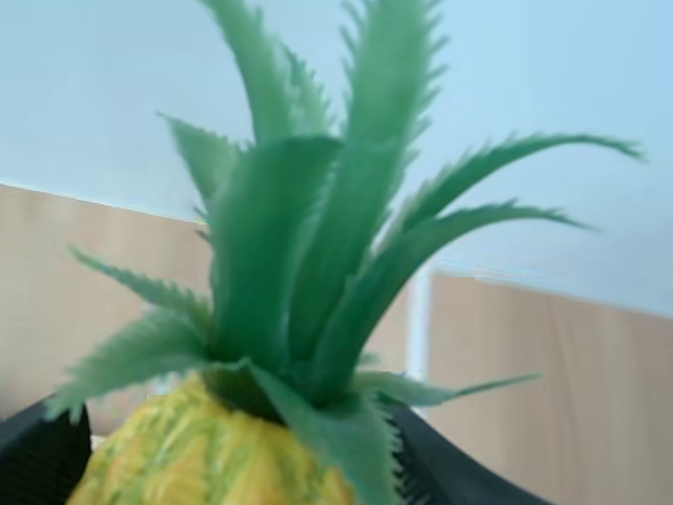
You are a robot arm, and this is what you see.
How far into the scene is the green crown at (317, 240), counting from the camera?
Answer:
9.1 centimeters
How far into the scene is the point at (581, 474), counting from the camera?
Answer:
38.8 centimeters
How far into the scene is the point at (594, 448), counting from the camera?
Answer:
39.7 centimeters
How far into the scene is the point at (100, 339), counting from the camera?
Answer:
34.4 centimeters
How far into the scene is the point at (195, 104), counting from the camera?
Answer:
26.7 centimeters
